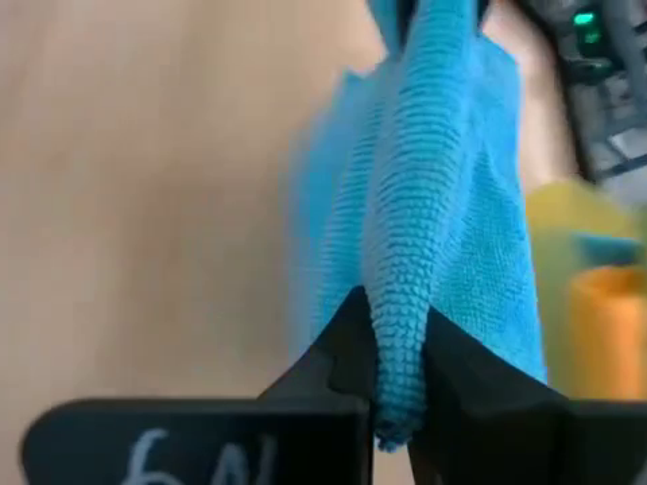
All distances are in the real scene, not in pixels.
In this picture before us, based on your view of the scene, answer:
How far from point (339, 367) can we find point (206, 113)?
0.153 meters

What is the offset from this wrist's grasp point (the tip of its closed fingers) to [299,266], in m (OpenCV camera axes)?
(-0.022, -0.008, 0.090)

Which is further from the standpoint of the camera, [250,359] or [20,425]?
[250,359]

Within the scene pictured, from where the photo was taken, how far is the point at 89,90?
0.521 feet

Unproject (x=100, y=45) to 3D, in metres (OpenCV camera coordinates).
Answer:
(-0.085, -0.076, 0.167)

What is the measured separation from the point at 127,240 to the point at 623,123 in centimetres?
308.7

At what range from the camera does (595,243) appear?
25.1cm

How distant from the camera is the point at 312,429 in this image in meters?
0.034

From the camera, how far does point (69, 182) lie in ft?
0.477

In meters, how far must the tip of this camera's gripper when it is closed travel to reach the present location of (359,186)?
0.036

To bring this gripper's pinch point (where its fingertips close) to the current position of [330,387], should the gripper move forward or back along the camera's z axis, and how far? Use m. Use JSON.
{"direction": "back", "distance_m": 0.048}

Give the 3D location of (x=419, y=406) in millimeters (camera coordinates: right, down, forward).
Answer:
(14, 24, 64)

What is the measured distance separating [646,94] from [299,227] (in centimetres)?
298.5

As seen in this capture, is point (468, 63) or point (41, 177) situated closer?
point (468, 63)

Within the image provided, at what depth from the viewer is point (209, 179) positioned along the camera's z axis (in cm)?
18.1

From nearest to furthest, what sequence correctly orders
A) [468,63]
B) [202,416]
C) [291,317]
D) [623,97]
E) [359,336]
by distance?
[202,416] → [359,336] → [468,63] → [291,317] → [623,97]

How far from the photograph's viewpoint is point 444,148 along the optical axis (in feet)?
0.342

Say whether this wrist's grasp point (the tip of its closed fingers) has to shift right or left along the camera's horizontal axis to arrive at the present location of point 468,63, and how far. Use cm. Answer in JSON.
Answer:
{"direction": "right", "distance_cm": 2.7}

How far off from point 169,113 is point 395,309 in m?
0.136

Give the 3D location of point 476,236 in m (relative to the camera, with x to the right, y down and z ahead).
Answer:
(0.048, -0.002, 0.136)

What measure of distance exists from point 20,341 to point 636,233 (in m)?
0.305

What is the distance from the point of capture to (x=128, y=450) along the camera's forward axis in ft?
0.115

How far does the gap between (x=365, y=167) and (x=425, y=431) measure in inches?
2.94

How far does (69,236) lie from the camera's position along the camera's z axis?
5.53 inches

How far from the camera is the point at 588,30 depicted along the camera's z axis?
8.501 ft

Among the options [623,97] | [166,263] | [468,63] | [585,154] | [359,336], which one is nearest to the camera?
[359,336]

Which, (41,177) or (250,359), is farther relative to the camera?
(250,359)
